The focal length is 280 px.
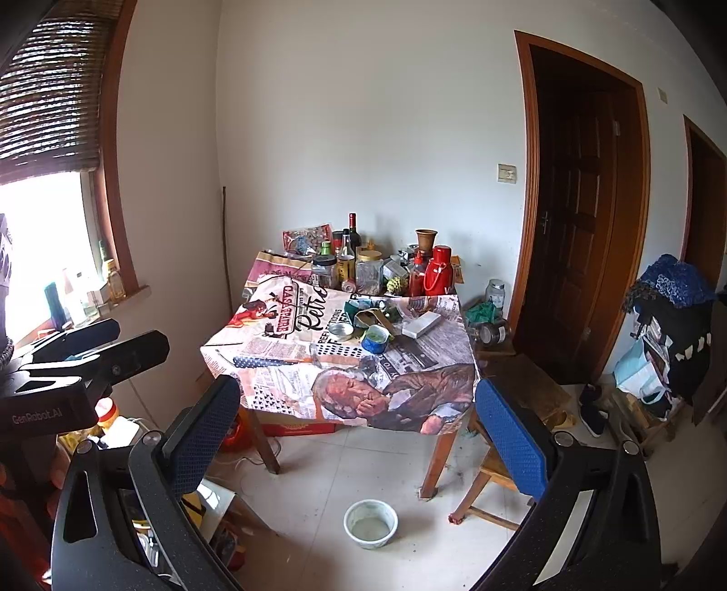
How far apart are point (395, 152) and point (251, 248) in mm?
865

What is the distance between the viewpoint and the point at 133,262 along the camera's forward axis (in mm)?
810

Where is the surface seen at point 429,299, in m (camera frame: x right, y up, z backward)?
(0.257, 0.006, -0.957)

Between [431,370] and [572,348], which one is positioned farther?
[572,348]

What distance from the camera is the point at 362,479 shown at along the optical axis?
3.372 feet

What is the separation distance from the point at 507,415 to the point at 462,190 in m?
1.206

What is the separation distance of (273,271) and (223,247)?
1.733 feet

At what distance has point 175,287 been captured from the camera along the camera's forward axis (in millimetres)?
1058

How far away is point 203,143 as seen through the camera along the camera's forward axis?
42.20 inches

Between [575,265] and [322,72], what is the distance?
6.382 feet

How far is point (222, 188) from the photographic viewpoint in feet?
4.205

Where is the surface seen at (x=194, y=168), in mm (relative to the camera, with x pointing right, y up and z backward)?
(-762, 630, -1062)

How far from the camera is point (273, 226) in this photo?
131.7 cm

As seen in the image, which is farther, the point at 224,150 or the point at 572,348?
the point at 572,348

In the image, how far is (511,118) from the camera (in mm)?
885

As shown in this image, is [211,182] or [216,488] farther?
[211,182]

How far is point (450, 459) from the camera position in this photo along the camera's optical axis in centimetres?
108.7
